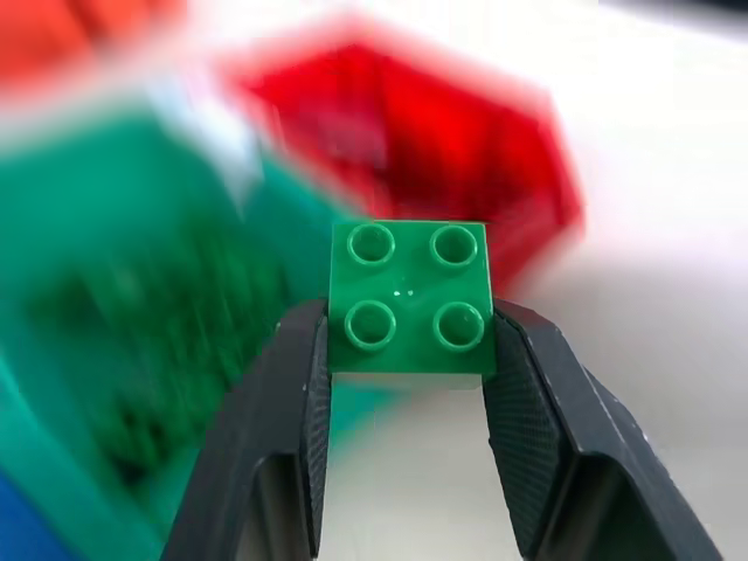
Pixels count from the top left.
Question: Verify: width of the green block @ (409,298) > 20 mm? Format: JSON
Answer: {"estimate": true}

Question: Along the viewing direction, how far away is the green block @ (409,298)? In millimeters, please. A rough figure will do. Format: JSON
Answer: {"estimate_mm": 90}

